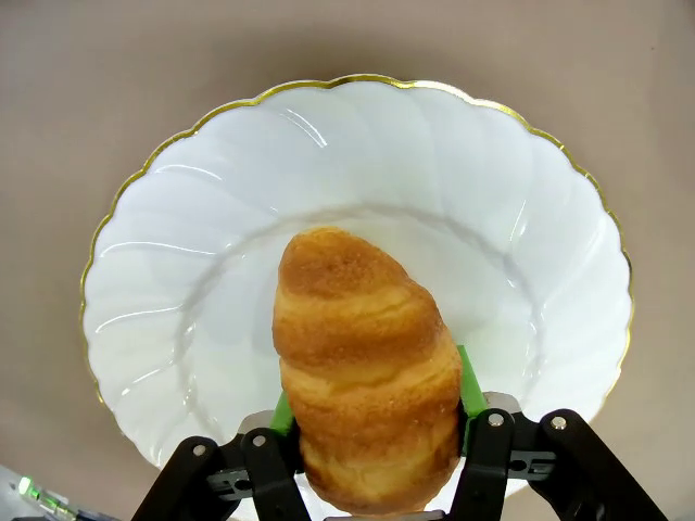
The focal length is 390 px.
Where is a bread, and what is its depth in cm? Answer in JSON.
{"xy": [358, 327], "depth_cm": 10.1}
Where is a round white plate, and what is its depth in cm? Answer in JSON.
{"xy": [217, 217], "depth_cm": 11.4}
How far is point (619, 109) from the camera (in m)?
0.109
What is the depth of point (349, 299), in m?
0.102
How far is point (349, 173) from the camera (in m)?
0.109
